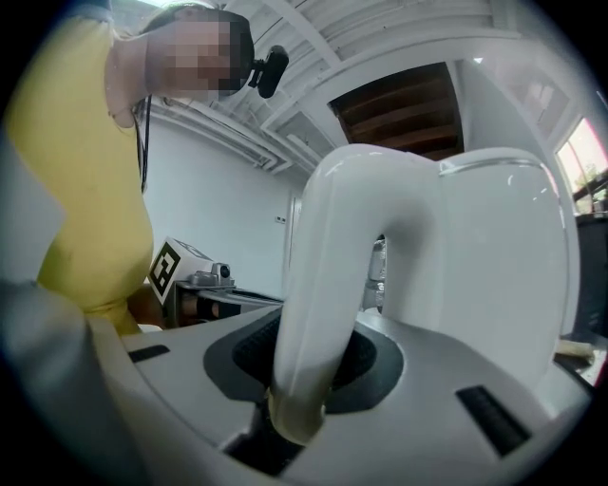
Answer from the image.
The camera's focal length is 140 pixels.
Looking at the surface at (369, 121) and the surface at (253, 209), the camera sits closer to the surface at (369, 121).
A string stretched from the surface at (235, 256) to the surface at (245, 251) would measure 0.17 m.
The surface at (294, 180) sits 2.72 m from the camera.
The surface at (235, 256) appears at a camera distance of 1.82 m.
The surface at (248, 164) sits 2.02 m from the camera.
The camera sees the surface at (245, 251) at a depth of 1.94 m.
